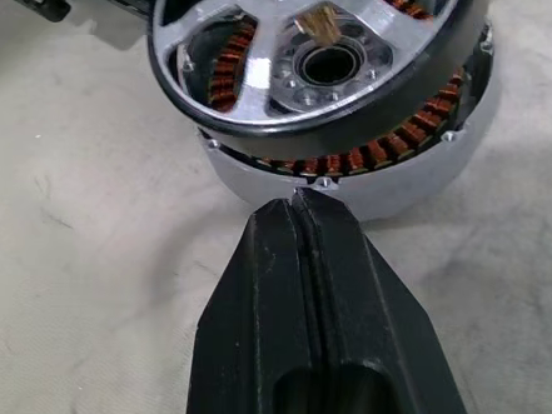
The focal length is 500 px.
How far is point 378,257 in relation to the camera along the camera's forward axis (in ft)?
0.25

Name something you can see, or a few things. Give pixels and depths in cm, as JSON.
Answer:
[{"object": "housing", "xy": [353, 156], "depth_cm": 12.1}]

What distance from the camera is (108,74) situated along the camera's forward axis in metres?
0.20

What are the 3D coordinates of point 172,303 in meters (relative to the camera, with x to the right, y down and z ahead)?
(-0.032, 0.029, 0.150)

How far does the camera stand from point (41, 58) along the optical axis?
21.3 cm

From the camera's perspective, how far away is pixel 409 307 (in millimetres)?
69

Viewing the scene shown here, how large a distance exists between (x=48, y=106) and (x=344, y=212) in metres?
0.16

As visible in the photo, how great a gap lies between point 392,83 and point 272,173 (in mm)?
40

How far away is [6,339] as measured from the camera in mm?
156

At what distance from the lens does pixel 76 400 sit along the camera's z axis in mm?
143

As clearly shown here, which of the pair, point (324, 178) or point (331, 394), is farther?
point (324, 178)

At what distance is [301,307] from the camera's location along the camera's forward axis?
0.07 metres

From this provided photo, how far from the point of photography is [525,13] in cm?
16.4

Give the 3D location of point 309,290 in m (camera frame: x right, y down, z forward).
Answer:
(0.005, 0.011, 0.069)

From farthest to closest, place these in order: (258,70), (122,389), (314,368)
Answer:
(122,389), (258,70), (314,368)

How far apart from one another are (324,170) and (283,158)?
0.48 inches

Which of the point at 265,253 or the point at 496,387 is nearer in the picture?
the point at 265,253

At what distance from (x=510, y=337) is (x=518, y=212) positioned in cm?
3.4
